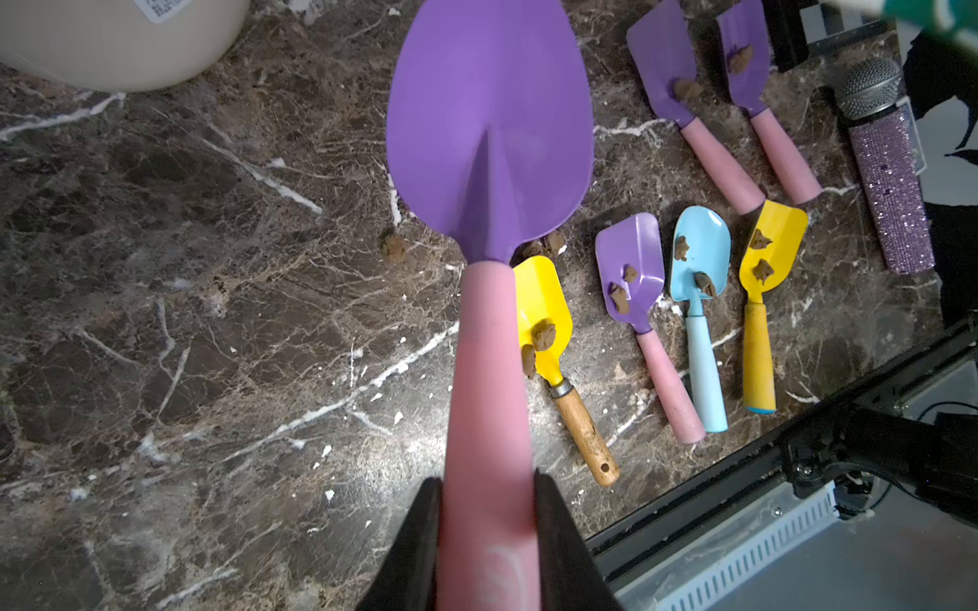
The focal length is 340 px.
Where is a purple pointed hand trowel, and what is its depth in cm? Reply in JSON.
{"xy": [490, 121], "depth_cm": 11.6}
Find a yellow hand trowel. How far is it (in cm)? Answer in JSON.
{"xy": [541, 306], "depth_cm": 29.0}
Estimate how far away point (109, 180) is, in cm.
21.6
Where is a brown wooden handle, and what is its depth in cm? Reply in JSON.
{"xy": [596, 452], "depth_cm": 28.5}
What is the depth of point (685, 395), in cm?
31.3
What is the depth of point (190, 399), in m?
0.23
